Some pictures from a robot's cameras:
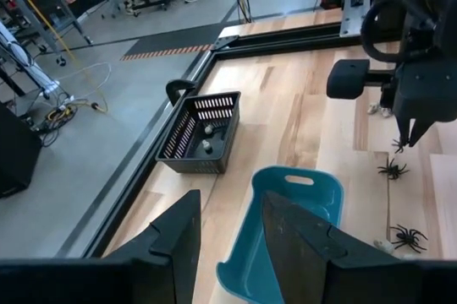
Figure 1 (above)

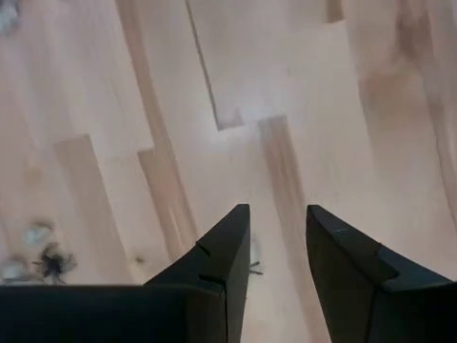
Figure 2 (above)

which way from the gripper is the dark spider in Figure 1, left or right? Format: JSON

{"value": "right"}

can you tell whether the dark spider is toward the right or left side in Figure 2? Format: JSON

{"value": "left"}

